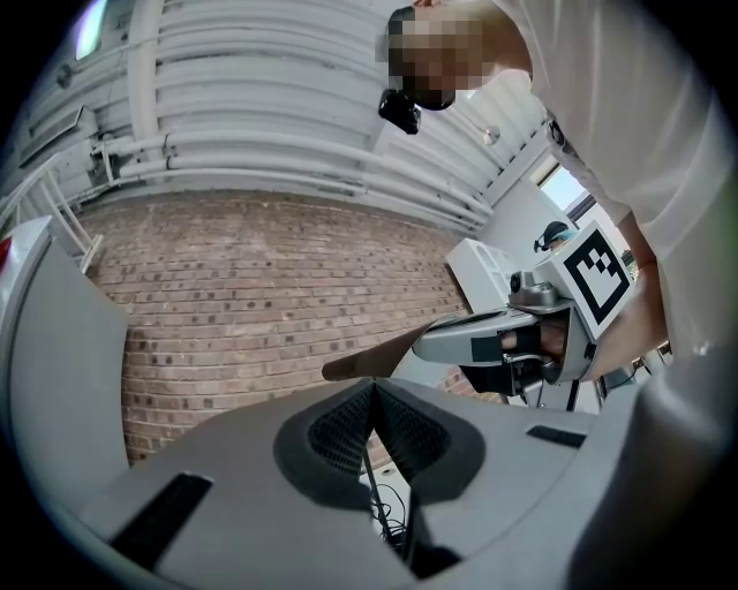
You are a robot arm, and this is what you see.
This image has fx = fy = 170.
closer to camera: the surface at 454,311 or the surface at 219,220? the surface at 219,220
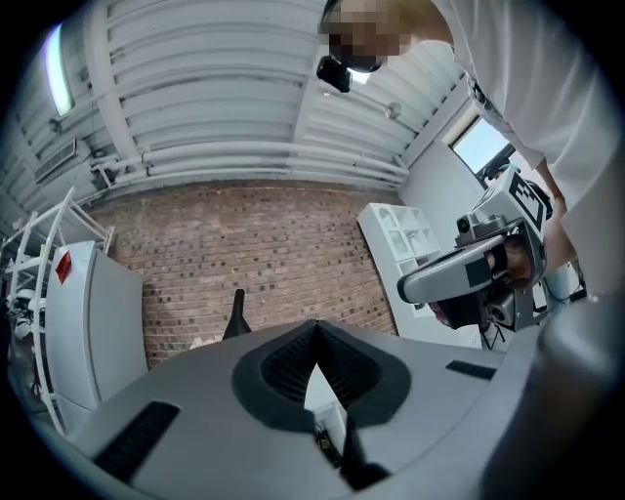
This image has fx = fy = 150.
closer to camera: the surface at 190,229 or the surface at 334,187? the surface at 190,229
